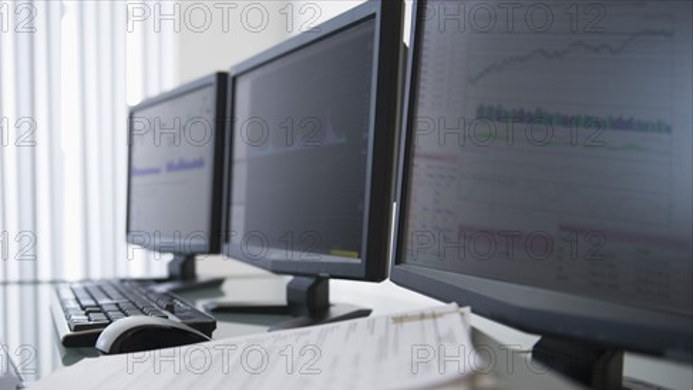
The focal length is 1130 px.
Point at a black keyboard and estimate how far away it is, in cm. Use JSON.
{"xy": [117, 305], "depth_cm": 121.6}
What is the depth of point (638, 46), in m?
0.744
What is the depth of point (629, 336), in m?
0.714
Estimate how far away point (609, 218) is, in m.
0.754
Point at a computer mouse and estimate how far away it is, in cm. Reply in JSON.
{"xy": [145, 335], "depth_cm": 96.1}
